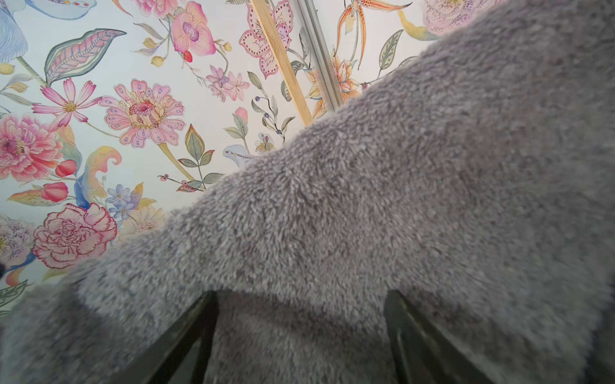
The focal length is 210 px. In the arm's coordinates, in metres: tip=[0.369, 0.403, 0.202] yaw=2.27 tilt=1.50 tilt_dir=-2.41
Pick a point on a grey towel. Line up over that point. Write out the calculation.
Grey towel: at (500, 191)
Where the gripper would land: (301, 306)
Gap right in the picture ≈ 0.085 m
Gap up in the picture ≈ 0.008 m
Picture right, in the arm's axes = (cos(yaw), sin(yaw)) = (cos(2.27), sin(2.27)) = (-0.644, 0.765)
Picture up, in the arm's axes = (-sin(yaw), cos(yaw)) = (-0.765, -0.644)
Move = gap right × picture right + gap up × picture up = 0.085 × (-0.644, 0.765) + 0.008 × (-0.765, -0.644) = (-0.061, 0.060) m
Target = tip + move = (0.369, 0.403) + (-0.061, 0.060) = (0.308, 0.463) m
Length of the move = √((-0.061)² + 0.060²) = 0.086 m
Lined up to begin with (within 0.02 m)? 0.086 ≥ 0.02, so no
